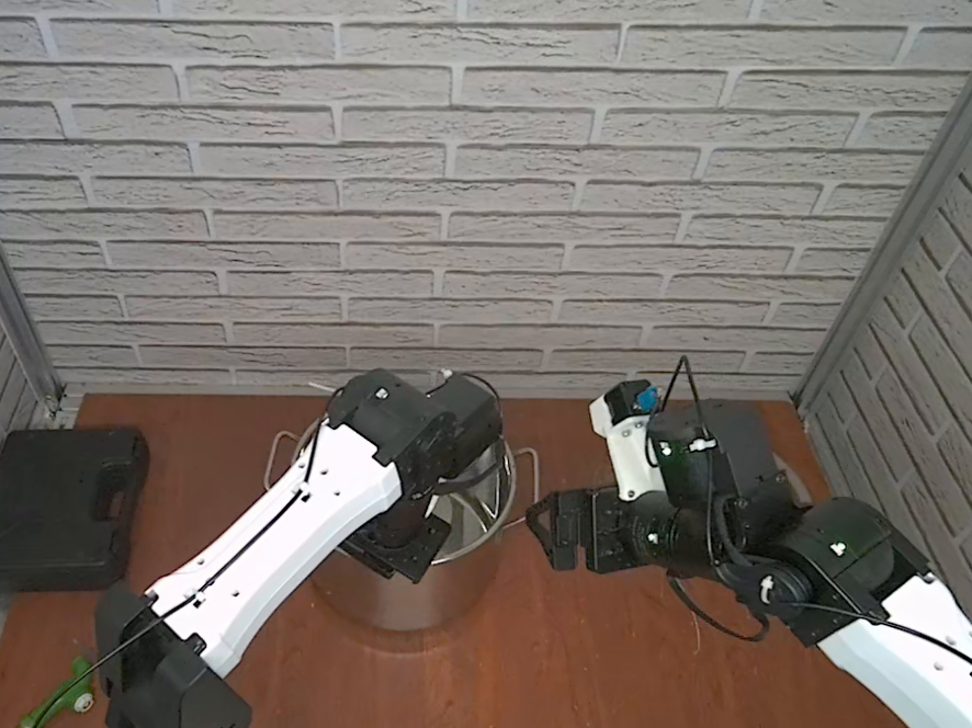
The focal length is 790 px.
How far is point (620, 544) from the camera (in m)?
0.623
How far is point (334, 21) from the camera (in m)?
0.851
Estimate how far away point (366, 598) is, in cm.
98.1
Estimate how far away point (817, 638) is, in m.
0.475
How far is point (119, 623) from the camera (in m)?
0.495
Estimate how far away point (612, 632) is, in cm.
98.0
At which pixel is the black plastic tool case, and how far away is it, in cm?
(56, 514), 101.2 cm
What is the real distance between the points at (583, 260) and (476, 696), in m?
0.598
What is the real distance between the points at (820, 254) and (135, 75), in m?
0.901
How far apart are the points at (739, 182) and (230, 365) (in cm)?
75.6
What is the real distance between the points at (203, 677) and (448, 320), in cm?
79.9
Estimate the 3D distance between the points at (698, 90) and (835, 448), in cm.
60.2
